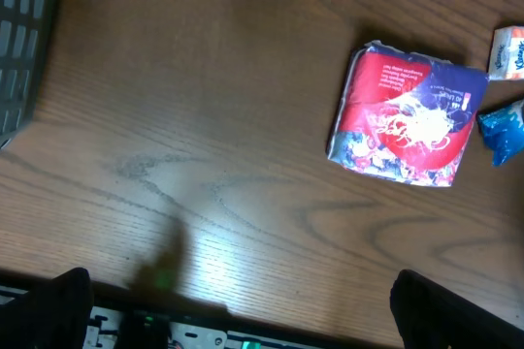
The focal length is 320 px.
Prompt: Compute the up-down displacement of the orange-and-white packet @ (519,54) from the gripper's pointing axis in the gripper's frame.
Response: 1.7 inches up

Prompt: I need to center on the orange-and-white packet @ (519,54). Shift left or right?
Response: right

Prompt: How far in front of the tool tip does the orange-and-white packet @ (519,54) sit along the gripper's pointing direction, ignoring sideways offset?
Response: 10.8 inches

